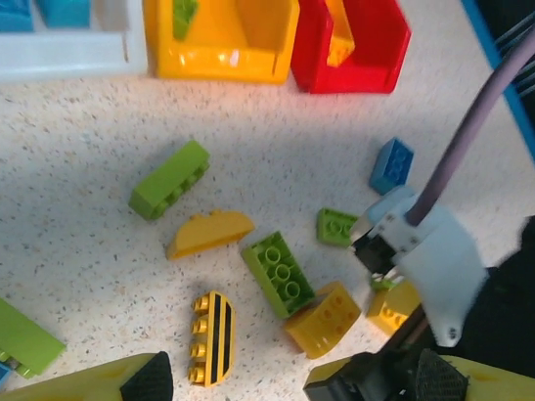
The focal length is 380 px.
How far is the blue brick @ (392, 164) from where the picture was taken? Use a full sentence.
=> The camera sees the blue brick @ (392, 164) at a depth of 41.5 centimeters.
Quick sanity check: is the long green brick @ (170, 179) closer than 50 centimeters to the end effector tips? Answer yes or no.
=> yes
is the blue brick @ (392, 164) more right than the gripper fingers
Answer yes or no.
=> yes
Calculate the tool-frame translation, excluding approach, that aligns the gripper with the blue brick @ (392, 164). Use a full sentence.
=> Aligning the claw with the blue brick @ (392, 164) in the gripper's own frame takes 10.4 centimeters to the right and 4.8 centimeters down.
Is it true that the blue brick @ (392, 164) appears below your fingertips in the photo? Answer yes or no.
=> No.
